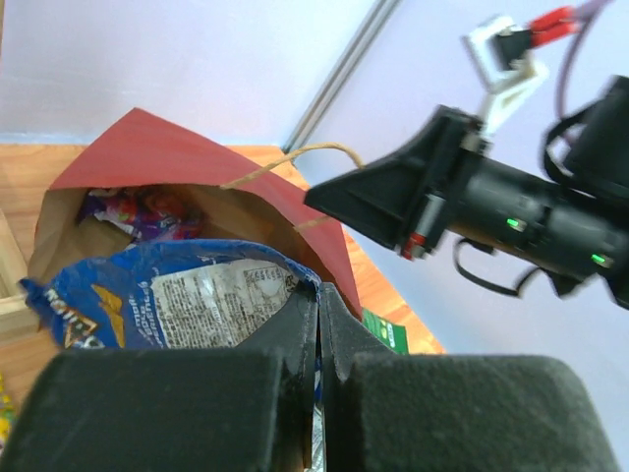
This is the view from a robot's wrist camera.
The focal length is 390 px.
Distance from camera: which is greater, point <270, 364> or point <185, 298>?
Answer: point <185, 298>
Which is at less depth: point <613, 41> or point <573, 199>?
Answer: point <573, 199>
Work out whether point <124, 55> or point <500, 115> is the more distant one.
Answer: point <124, 55>
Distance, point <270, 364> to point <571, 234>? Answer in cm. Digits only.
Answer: 25.8
